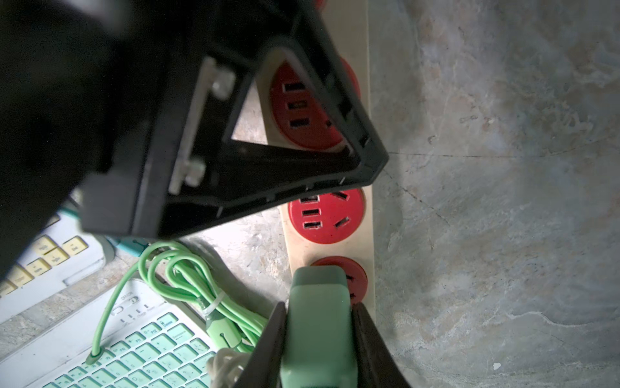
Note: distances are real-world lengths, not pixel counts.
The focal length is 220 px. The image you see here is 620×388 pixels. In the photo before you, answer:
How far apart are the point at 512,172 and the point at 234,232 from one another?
0.18 metres

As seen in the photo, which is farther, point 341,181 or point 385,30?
point 385,30

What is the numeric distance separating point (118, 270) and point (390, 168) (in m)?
0.19

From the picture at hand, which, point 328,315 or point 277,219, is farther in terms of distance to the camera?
point 277,219

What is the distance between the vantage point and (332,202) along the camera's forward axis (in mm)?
99

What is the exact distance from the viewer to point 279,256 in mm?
149

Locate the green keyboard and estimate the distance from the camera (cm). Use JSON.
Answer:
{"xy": [133, 349], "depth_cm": 17.0}

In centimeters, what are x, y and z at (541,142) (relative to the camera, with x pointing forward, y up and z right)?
(12.8, 2.7, 13.3)

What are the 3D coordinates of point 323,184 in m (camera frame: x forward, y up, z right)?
(0.083, 0.003, 0.003)

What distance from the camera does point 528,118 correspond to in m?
0.12

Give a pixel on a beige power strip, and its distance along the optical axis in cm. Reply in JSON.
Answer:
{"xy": [369, 231], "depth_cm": 10.7}

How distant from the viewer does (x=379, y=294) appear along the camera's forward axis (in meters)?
0.17

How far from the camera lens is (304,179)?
0.07 meters

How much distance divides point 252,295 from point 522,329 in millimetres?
222

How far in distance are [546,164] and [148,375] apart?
1.057ft

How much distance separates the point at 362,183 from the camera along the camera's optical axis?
8.9 cm

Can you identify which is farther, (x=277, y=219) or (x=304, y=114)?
(x=277, y=219)

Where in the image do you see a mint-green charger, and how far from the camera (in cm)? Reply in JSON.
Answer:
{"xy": [318, 322], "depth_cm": 8.0}

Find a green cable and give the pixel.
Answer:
(188, 275)

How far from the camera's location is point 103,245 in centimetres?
14.0

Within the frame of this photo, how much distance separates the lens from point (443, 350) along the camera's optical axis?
187 millimetres
